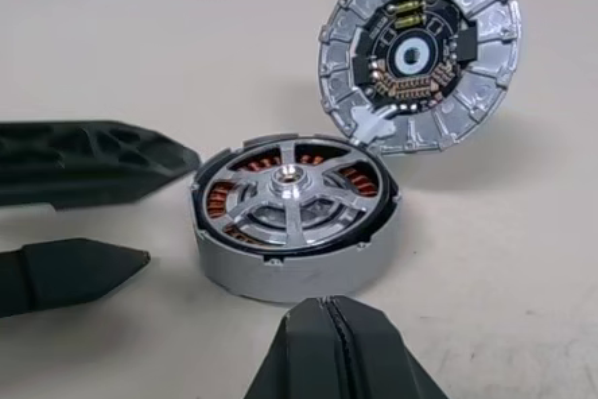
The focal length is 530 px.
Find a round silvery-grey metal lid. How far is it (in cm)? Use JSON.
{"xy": [420, 39], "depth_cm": 23.8}
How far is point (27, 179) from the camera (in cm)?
15.2
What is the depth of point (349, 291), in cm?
21.8
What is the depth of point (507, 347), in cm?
19.8
